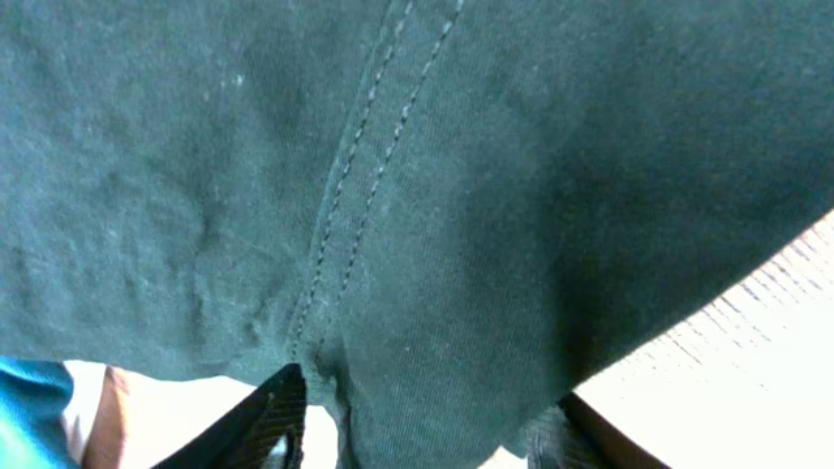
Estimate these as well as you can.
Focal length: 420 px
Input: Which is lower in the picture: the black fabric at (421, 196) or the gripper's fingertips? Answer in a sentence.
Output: The gripper's fingertips are lower in the picture.
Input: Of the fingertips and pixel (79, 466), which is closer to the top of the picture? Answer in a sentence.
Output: The fingertips are closer to the top edge than pixel (79, 466).
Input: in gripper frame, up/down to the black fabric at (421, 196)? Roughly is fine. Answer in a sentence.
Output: In the gripper's frame, the black fabric at (421, 196) sits relative to its pointing line, up or down, at 4 cm up.
